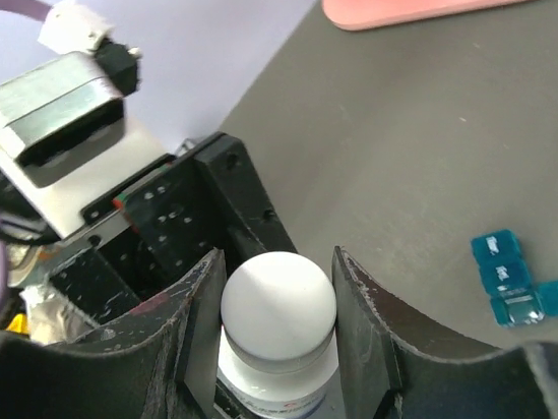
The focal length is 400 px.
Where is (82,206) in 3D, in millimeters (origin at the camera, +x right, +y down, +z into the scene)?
(-84, -1, 172)

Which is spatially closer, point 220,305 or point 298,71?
point 220,305

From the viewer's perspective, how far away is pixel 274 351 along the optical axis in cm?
12.3

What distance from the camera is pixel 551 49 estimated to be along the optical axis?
432 millimetres

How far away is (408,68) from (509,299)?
13.34 inches

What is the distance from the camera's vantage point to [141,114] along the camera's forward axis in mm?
739

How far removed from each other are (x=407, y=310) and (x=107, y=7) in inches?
27.29

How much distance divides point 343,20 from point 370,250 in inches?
14.88

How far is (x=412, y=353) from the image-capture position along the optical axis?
0.06m

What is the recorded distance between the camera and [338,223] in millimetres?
527

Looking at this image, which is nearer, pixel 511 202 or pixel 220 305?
pixel 220 305

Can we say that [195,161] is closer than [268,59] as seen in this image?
Yes

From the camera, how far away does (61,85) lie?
0.446 ft

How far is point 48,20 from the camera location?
151 mm

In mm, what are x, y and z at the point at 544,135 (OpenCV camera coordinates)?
(279, -77, 405)

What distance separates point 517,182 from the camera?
406 mm

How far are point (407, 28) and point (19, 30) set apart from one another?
1.846 ft

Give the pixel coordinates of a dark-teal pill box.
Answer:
(523, 280)
